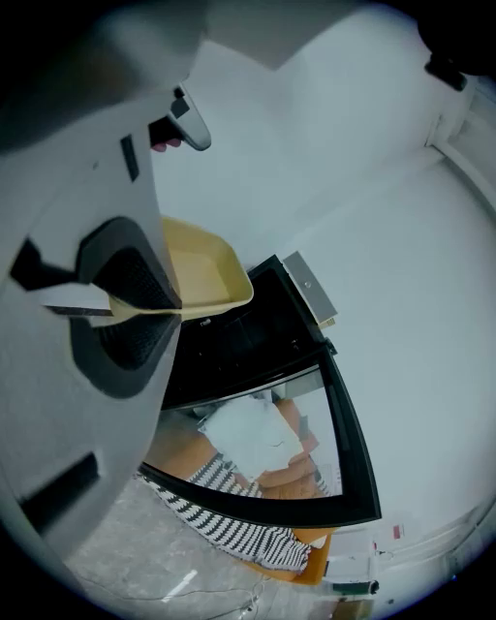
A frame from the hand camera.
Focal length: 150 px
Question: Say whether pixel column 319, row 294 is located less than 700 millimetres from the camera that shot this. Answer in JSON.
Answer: {"result": true}

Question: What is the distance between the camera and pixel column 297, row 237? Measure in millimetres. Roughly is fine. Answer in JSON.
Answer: {"result_mm": 763}

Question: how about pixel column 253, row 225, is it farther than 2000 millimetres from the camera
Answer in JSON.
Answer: {"result": false}

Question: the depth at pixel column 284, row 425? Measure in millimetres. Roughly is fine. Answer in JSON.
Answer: {"result_mm": 540}

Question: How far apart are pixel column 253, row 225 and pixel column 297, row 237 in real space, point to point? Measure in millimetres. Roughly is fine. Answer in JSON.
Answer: {"result_mm": 264}

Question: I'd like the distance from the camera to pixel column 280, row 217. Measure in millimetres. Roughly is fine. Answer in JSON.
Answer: {"result_mm": 774}

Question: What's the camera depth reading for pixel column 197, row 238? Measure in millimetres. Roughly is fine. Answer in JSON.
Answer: {"result_mm": 178}

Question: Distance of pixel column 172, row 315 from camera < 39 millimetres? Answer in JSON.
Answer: {"result": false}

